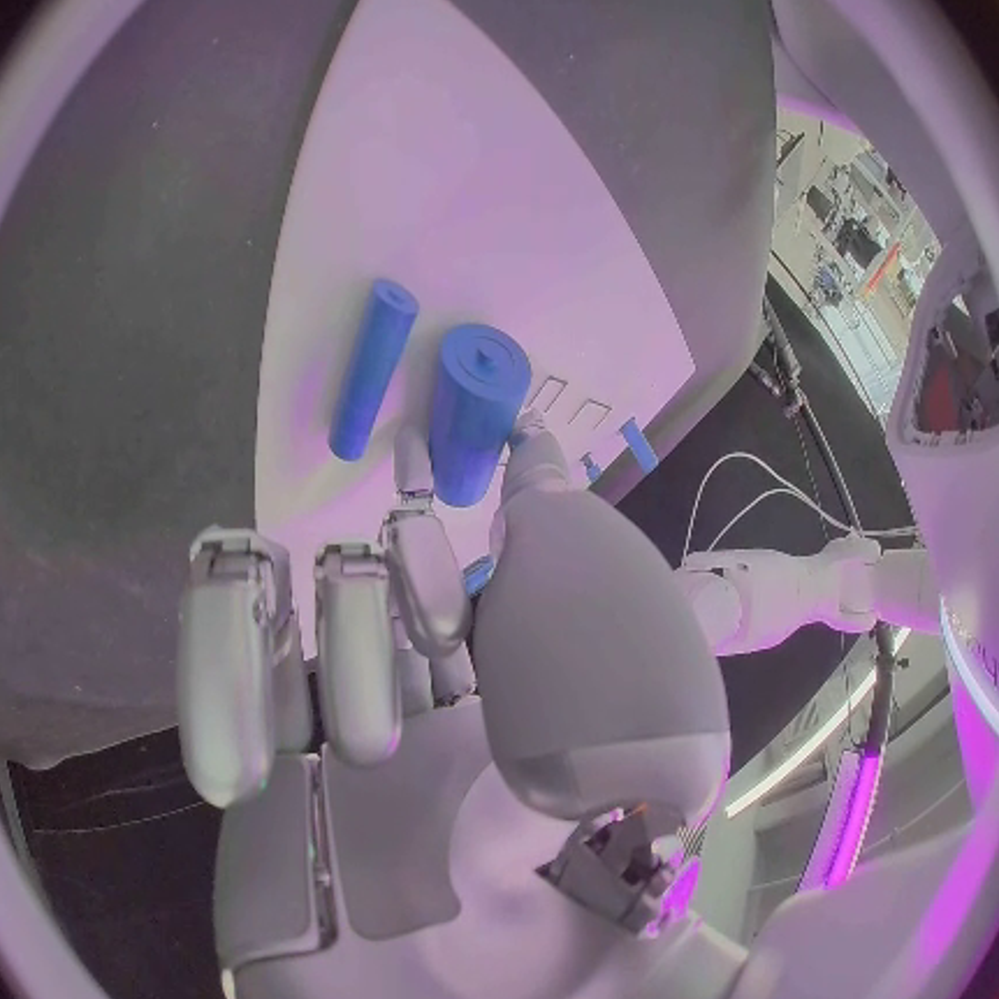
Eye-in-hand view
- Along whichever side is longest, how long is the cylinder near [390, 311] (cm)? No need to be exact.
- approximately 5 cm
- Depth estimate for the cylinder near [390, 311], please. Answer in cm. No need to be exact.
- approximately 7 cm
